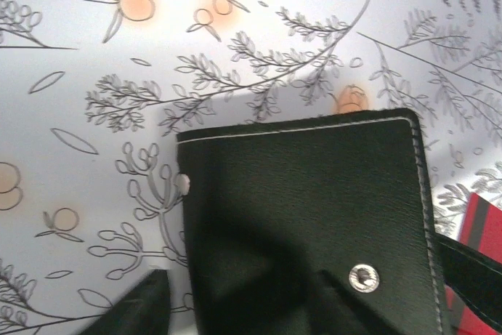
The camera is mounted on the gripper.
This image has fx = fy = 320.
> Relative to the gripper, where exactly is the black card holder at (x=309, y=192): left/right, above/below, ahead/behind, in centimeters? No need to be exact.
The TCP reaches the black card holder at (x=309, y=192) after a tool-frame translation of 2 cm to the right, 3 cm up and 1 cm forward.
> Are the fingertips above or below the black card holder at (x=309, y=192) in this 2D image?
The fingertips appear below the black card holder at (x=309, y=192) in the 2D image.
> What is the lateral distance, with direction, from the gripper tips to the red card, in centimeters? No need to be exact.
In the left-right direction, the red card is displaced from the claw by 14 cm to the right.
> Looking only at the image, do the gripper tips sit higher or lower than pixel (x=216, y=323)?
In the image, the gripper tips appear higher than pixel (x=216, y=323).
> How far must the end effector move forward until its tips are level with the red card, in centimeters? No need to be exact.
In the gripper's forward direction, the gap from the tips to the red card measures 7 cm.
